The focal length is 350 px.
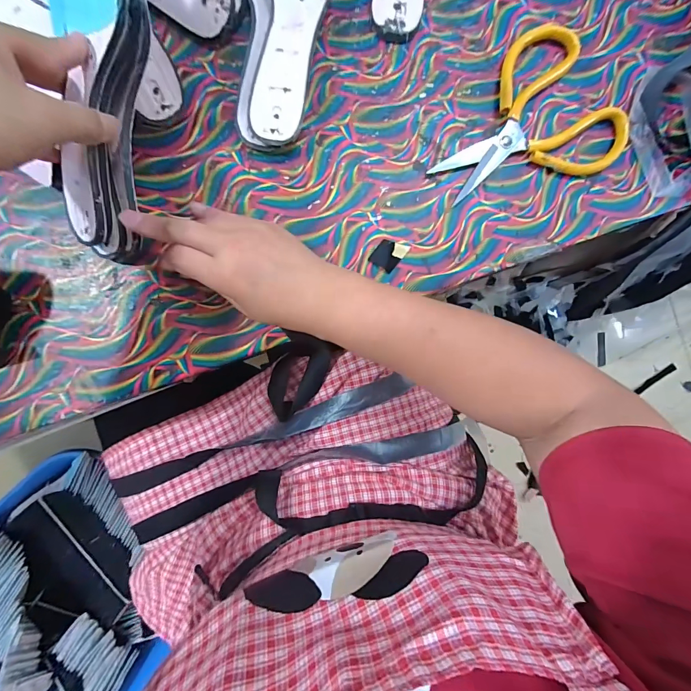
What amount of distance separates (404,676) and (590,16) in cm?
53.8

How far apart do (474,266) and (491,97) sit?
0.16 metres

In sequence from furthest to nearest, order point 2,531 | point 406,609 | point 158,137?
point 2,531 > point 158,137 > point 406,609

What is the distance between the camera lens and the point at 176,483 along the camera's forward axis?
0.40 meters

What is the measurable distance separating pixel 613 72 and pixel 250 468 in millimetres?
552

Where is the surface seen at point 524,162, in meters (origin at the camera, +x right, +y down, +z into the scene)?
(0.169, -0.173, 0.334)

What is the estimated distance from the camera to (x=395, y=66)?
32.5 cm

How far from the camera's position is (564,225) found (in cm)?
33.9

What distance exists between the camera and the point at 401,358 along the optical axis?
28.6cm

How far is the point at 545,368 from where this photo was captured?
25.5cm

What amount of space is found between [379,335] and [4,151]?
9.65 inches

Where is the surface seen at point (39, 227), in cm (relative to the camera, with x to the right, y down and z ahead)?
(-26.0, -10.0, 29.9)

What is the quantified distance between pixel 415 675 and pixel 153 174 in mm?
379

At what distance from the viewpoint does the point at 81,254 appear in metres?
0.30

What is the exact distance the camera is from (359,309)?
276mm

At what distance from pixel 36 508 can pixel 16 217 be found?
0.80 m

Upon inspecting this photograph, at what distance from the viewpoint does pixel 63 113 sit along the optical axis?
20.8 cm

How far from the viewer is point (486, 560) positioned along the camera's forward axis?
0.22 meters

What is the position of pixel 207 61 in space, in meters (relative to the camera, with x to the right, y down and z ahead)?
(-0.122, -0.251, 0.312)

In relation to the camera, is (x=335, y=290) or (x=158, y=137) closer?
(x=335, y=290)

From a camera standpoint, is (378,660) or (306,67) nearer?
(378,660)

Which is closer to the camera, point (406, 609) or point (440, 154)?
point (406, 609)

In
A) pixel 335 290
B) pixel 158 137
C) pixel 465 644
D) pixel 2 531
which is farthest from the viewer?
pixel 2 531
